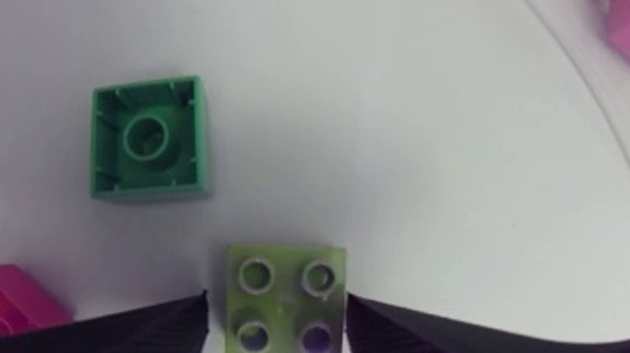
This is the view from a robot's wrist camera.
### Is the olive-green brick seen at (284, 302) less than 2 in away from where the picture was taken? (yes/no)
no

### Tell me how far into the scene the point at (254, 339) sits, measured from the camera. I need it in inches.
It's about 3.8 in away.

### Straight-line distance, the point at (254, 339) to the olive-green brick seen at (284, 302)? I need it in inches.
I get 0.5 in.

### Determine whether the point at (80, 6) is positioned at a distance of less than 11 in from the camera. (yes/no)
yes

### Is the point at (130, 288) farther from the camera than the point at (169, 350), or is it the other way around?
The point at (130, 288), by depth.

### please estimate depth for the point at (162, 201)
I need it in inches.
Somewhere near 4.7 in.

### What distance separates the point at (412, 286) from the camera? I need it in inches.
About 4.9 in from the camera.

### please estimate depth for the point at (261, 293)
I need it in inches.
It's 3.8 in away.

